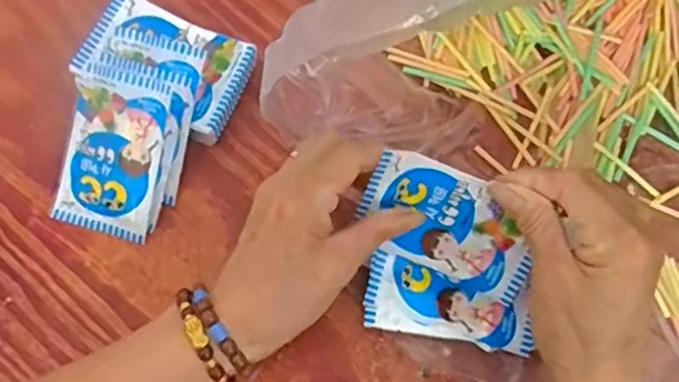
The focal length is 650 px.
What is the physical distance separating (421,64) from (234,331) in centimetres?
23.1

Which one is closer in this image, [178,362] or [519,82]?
[178,362]

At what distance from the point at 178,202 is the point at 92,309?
8.5 cm

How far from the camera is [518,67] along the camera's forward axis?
455 mm

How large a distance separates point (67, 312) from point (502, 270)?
26.8 cm

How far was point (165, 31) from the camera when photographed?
441mm

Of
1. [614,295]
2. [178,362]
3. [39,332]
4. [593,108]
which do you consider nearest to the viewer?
[614,295]

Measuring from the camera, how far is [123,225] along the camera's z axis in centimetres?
41.9

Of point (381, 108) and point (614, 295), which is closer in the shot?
point (614, 295)

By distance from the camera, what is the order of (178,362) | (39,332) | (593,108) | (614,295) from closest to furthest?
(614,295) → (178,362) → (39,332) → (593,108)

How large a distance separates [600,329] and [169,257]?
0.26m

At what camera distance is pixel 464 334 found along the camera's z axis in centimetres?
38.9

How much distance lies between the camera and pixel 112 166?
1.353ft

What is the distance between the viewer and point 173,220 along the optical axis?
428 mm

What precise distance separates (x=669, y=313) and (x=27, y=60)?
0.47 m

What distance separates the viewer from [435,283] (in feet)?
1.29

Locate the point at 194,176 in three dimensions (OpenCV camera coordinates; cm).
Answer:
(-9.8, -1.0, 43.6)

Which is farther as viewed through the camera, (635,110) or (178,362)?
(635,110)

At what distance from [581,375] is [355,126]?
0.660 ft

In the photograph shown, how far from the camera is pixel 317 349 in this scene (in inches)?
15.74

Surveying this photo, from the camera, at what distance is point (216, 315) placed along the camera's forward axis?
33.1 centimetres

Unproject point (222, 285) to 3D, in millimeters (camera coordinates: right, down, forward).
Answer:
(-62, 50, 341)

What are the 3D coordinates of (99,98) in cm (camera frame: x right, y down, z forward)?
(-15.3, -5.9, 41.2)
